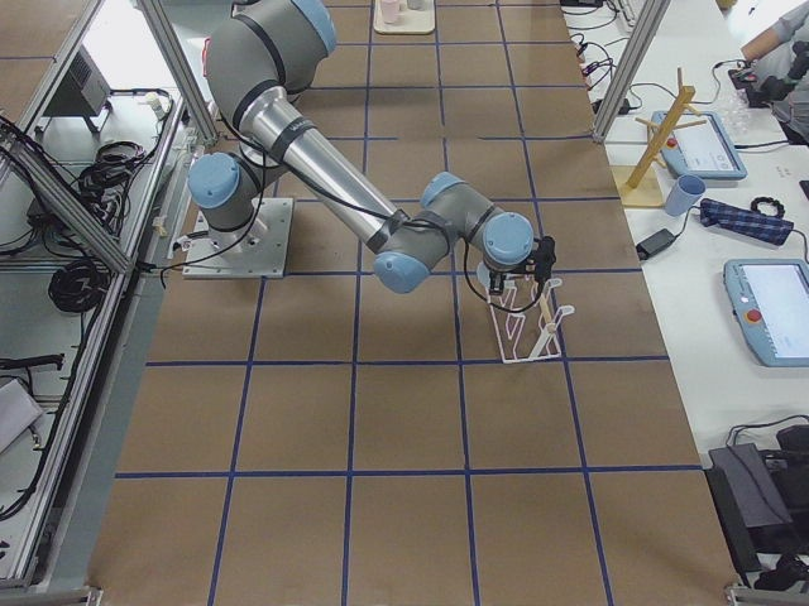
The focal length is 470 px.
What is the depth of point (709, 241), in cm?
131.6
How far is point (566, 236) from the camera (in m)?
1.230
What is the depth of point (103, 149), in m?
2.300
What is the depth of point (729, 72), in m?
1.678
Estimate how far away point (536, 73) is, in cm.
157.4
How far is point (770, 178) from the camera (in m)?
1.433
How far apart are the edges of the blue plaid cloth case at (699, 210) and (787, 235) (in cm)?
22.7
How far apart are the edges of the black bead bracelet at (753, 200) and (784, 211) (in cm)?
8.5
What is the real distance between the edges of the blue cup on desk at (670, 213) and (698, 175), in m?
0.124
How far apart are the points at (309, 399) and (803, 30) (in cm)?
227.1
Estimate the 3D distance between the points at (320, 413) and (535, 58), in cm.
139.4
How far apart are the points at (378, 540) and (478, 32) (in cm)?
167.3
